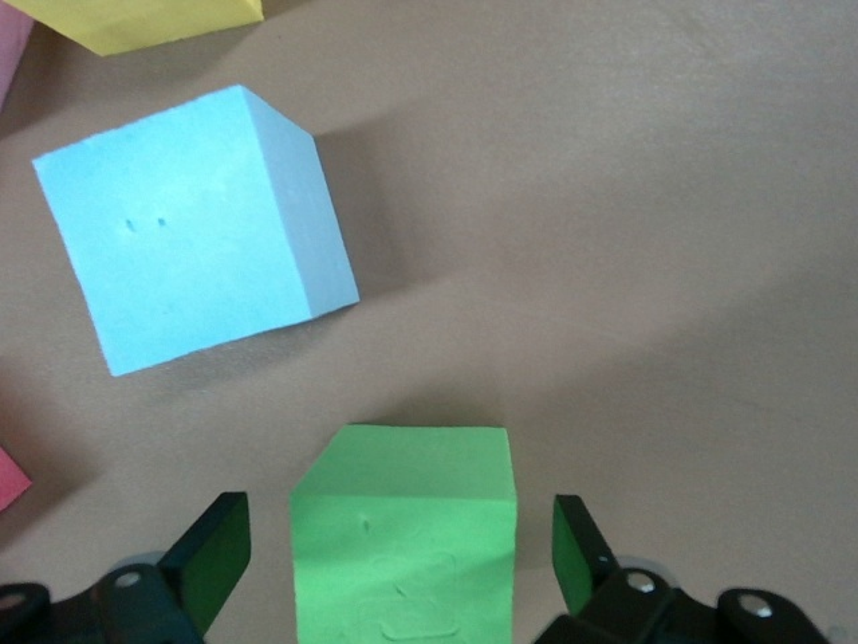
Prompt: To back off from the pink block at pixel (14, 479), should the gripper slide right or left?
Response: right

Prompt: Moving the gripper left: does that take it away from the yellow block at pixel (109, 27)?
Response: no

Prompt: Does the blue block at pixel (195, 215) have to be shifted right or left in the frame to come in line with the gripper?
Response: right

